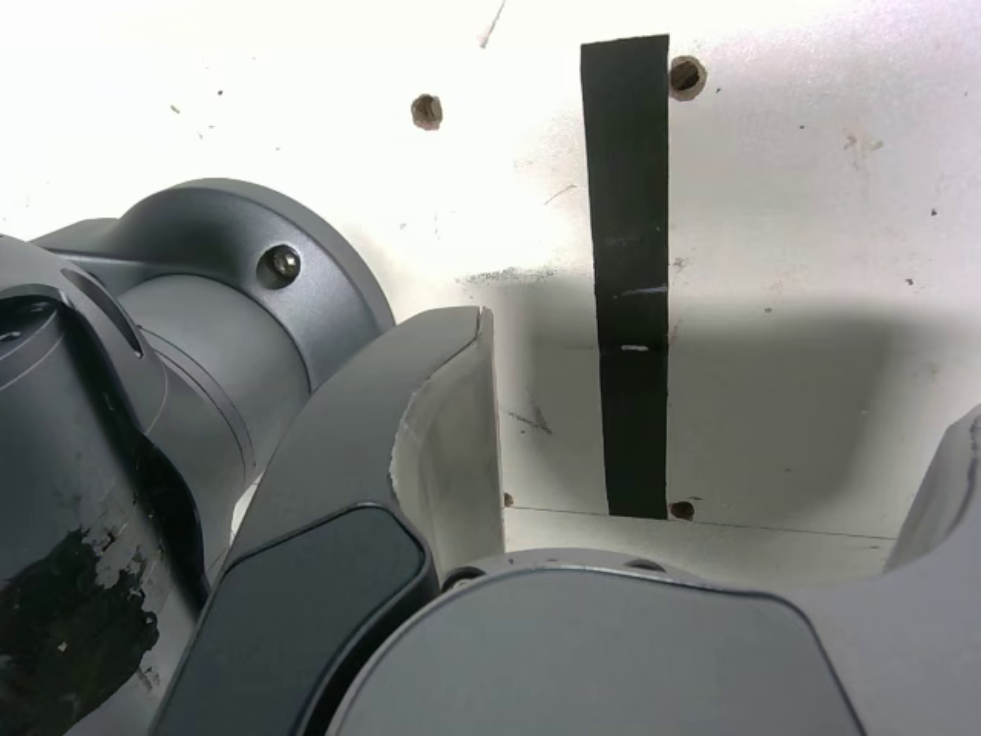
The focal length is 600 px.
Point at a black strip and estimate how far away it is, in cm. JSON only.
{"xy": [630, 276], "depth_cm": 16.5}
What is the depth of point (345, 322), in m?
0.182
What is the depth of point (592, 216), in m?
0.159
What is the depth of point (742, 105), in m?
0.137
